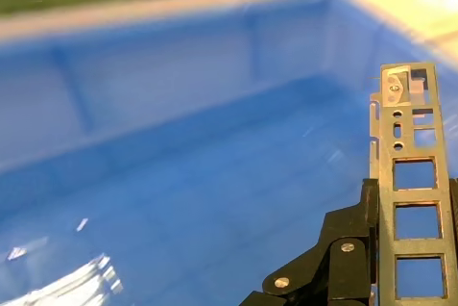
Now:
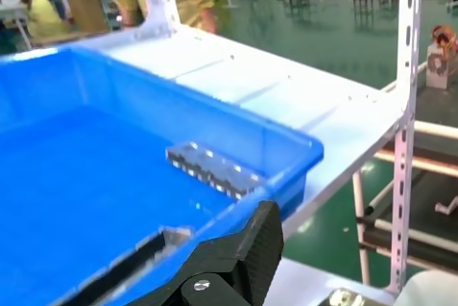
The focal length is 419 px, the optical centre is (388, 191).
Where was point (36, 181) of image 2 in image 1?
[276, 191]
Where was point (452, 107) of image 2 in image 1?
out of view
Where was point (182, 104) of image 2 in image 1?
out of view
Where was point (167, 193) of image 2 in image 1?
hidden
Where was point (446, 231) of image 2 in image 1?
out of view
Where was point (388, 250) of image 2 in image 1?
out of view
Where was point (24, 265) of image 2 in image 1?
out of view
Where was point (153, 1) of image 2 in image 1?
out of view
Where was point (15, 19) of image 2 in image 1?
out of view
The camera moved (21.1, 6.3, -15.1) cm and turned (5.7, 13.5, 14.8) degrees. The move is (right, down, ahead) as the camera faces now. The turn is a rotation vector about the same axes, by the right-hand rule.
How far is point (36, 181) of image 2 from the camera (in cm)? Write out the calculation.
Same point in image 1: (276, 191)
Lens distortion: too large to triangulate
Estimated depth ~ 40.1 cm
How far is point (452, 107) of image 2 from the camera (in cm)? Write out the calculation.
Same point in image 1: out of view, so can't triangulate
Estimated depth ~ 144.0 cm
